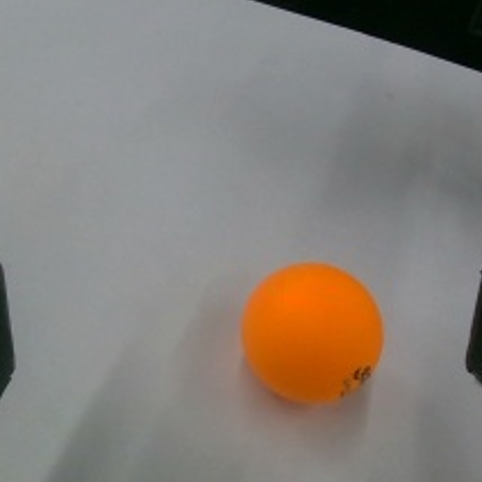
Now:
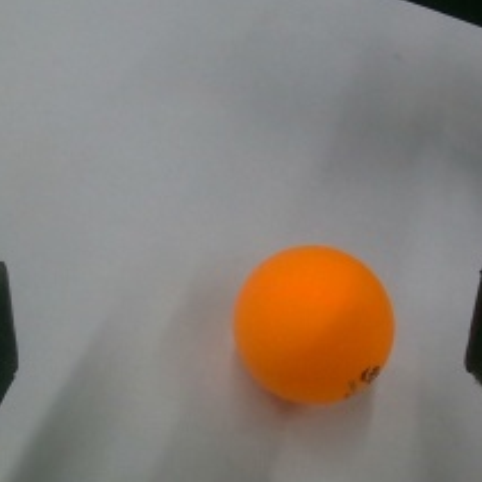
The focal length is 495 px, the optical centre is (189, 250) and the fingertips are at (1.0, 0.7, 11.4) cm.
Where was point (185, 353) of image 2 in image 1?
[197, 361]
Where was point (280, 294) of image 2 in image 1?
[282, 303]
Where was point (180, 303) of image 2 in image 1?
[193, 317]
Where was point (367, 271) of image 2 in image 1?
[360, 285]
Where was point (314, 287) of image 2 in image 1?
[312, 296]
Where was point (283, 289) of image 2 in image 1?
[284, 299]
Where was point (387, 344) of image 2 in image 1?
[378, 347]
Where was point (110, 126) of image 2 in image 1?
[124, 159]
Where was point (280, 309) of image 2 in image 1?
[282, 316]
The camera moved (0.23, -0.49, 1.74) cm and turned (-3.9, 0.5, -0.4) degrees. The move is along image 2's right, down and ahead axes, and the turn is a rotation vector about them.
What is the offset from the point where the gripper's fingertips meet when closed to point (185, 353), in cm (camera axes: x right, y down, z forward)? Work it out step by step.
Same point in image 1: (197, 361)
Lens distortion: small
With the camera's turn undone = (197, 361) rotated by (3.9, -0.5, 0.4) degrees = (192, 326)
Shift in y = 326 - 353 = -27 px
Pixels from centre = 326 - 250 = 76 px
Depth = (focal length × move down - pixels from centre × move ahead) / shift = (495 × (-0.49) - 76 × 1.74) / (-27) = (-242.55 - 132.24) / (-27) = -374.79 / (-27) = 13.9 cm
Right of the camera = (x - centre x) × depth / focal length = (185 - 189) × 13.9 / 495 = -0.1 cm
Down from the camera = (y - centre y) × depth / focal length = (353 - 250) × 13.9 / 495 = 2.9 cm
From the fingertips = (right, down, depth) - fingertips = (-0.1, 2.9, 13.9) - (1.0, 0.7, 11.4) = (-1.1, 2.2, 2.5) cm
Between the fingers? no
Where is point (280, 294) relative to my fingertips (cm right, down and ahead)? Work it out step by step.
Same point in image 1: (282, 303)
Lens distortion: small
With the camera's turn undone = (282, 303) rotated by (3.9, -0.5, 0.4) degrees = (277, 270)
Shift in y = 270 - 294 = -24 px
Pixels from centre = 270 - 250 = 20 px
Depth = (focal length × move down - pixels from centre × move ahead) / shift = (495 × (-0.49) - 20 × 1.74) / (-24) = (-242.55 - 34.8) / (-24) = -277.35 / (-24) = 11.6 cm
Right of the camera = (x - centre x) × depth / focal length = (280 - 189) × 11.6 / 495 = 2.1 cm
Down from the camera = (y - centre y) × depth / focal length = (294 - 250) × 11.6 / 495 = 1.0 cm
From the fingertips = (right, down, depth) - fingertips = (2.1, 1.0, 11.6) - (1.0, 0.7, 11.4) = (1.1, 0.3, 0.2) cm
Between the fingers? yes
